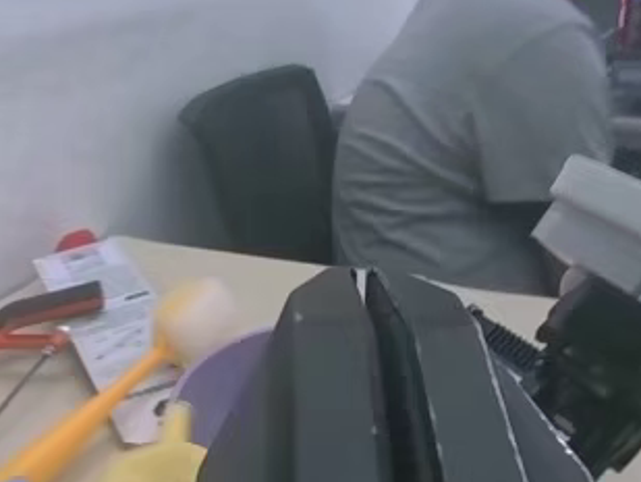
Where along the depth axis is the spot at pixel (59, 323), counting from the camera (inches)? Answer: 28.2 inches, roughly.
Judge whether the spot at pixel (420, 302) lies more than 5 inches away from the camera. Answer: No.
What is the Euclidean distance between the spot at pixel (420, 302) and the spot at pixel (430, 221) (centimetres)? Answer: Around 90.0 centimetres, point to point.
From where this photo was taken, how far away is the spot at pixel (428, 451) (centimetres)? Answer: 6.4 centimetres or so.
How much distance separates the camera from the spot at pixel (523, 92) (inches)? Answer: That's 35.7 inches.
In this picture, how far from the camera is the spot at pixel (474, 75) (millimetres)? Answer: It's 922 millimetres away.
